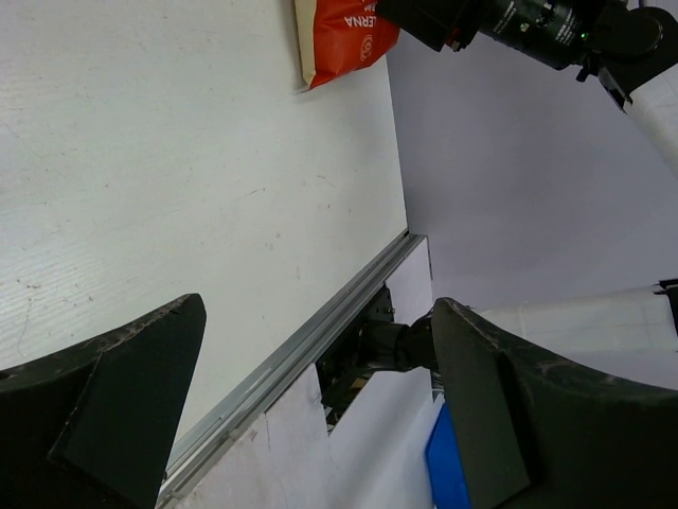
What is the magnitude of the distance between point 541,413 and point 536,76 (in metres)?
0.639

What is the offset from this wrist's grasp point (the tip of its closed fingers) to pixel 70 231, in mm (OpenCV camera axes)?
(-150, -33, 97)

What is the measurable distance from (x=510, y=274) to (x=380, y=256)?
0.852 ft

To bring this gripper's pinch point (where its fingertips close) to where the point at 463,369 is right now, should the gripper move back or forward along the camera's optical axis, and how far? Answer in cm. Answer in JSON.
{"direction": "back", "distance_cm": 3.6}

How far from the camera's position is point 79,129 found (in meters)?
0.249

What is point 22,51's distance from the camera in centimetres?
22.2

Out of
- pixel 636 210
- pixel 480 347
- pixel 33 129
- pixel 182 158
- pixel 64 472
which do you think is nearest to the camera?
pixel 64 472

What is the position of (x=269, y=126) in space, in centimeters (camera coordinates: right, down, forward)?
(-5.9, -12.6, 39.6)

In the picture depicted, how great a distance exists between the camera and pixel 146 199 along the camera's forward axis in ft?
0.950

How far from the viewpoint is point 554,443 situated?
0.067 m

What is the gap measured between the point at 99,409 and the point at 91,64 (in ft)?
0.810

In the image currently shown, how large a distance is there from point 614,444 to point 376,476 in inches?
26.57

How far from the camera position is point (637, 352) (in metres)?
0.388

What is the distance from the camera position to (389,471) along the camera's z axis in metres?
0.690

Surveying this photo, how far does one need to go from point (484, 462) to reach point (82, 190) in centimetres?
25.9

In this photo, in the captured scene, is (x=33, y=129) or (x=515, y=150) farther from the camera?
(x=515, y=150)

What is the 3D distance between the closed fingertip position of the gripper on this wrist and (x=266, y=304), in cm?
26.1

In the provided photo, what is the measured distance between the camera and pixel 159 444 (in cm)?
11.3

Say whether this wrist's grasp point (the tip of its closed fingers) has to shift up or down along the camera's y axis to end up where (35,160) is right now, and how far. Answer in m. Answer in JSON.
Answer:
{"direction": "up", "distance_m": 0.071}

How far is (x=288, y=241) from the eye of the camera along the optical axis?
1.409 feet

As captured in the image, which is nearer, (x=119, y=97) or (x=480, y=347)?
(x=480, y=347)

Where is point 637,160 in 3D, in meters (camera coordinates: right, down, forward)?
(0.423, -0.135, 0.568)

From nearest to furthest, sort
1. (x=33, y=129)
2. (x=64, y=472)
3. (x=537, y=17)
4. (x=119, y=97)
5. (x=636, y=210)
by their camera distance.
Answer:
(x=64, y=472), (x=33, y=129), (x=119, y=97), (x=537, y=17), (x=636, y=210)

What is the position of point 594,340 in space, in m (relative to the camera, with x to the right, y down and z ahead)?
(0.260, 0.081, 0.406)

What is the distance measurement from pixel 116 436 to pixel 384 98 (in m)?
0.602

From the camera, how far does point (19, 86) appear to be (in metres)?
0.221
